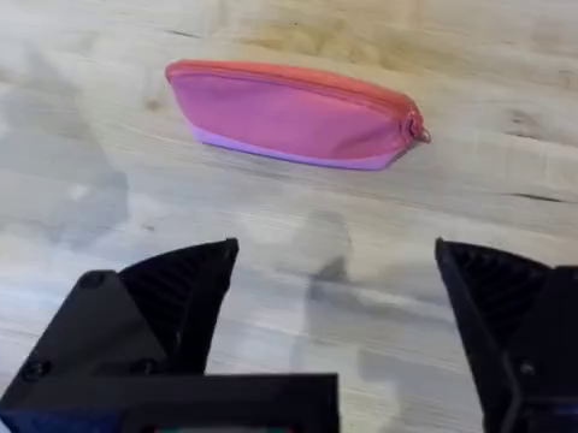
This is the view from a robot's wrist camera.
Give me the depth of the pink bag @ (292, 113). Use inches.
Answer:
It's roughly 15.0 inches from the lens.
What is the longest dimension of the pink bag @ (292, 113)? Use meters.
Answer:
I'd say 0.242 meters.
